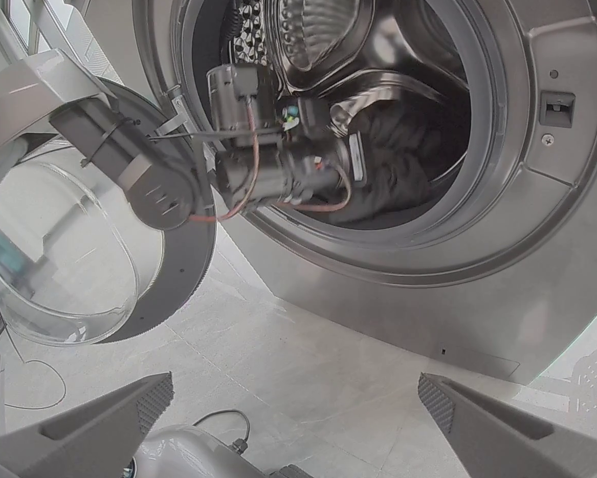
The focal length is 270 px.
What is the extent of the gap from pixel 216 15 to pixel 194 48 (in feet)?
0.13

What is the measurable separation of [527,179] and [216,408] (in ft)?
2.23

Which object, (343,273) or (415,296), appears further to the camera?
(343,273)

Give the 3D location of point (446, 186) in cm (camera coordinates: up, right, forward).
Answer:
(5.4, 15.1, 24.9)

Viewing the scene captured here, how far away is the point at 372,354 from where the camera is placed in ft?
1.68

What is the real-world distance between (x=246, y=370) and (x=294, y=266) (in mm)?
310

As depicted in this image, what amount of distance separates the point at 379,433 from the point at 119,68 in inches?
28.82

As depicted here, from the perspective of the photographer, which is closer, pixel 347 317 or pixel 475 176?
pixel 475 176

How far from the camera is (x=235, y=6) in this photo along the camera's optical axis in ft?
0.71

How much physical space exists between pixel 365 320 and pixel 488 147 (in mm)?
388

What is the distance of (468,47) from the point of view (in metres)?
0.12

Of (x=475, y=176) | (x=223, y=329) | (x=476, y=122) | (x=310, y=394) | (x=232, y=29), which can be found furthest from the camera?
(x=223, y=329)

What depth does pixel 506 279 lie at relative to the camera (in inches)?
8.66

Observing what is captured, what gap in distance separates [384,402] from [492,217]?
403 millimetres

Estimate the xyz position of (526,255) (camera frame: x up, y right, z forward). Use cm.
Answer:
(-1.4, 19.9, 18.9)

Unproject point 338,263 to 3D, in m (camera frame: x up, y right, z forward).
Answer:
(-0.036, 0.059, 0.390)

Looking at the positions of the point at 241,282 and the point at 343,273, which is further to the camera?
the point at 241,282

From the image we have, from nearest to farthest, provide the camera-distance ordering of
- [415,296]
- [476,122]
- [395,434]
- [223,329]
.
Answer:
1. [476,122]
2. [415,296]
3. [395,434]
4. [223,329]

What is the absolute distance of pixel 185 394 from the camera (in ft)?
1.92

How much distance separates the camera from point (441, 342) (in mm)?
382

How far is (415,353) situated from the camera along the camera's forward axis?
1.571 feet

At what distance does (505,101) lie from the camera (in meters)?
0.13

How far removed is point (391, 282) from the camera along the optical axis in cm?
33.8
